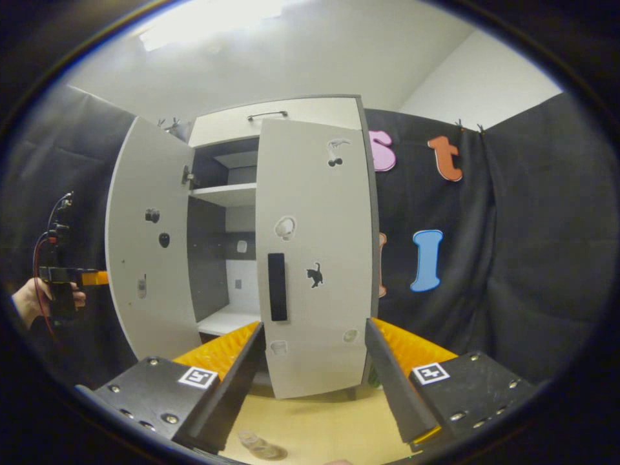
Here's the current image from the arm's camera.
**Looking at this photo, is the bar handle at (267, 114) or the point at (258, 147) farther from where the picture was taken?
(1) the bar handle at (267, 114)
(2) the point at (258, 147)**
(2) the point at (258, 147)

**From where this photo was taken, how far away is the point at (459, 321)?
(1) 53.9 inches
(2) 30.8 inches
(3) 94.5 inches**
(2) 30.8 inches

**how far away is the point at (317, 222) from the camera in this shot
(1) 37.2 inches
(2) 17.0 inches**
(2) 17.0 inches

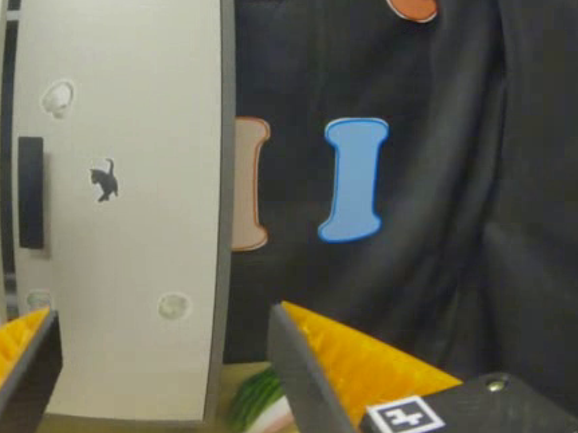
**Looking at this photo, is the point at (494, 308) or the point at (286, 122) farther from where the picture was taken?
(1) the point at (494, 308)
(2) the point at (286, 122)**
(1) the point at (494, 308)

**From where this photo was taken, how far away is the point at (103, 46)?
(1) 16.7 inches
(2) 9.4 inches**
(1) 16.7 inches

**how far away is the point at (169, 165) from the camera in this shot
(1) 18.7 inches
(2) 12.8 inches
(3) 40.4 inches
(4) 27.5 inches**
(1) 18.7 inches

